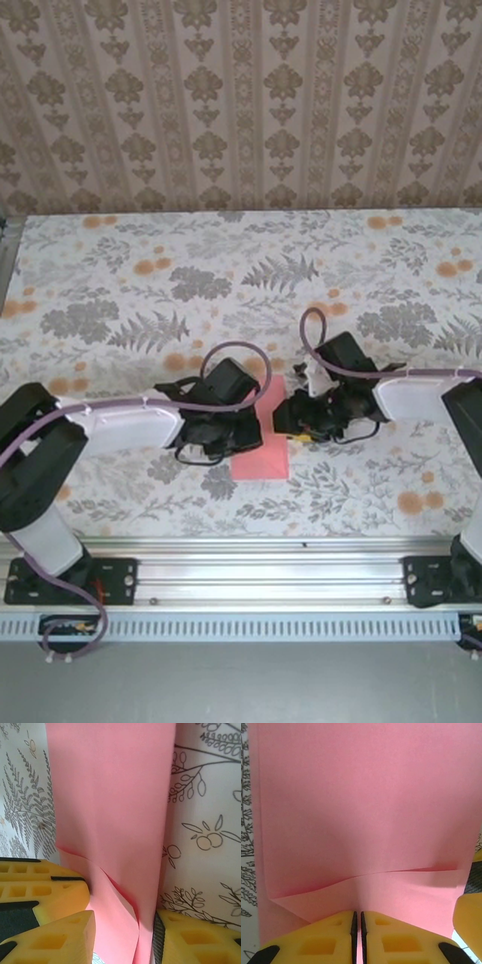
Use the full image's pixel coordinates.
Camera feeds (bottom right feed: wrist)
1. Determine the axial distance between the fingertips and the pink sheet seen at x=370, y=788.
1.2 cm
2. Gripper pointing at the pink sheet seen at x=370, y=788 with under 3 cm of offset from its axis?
no
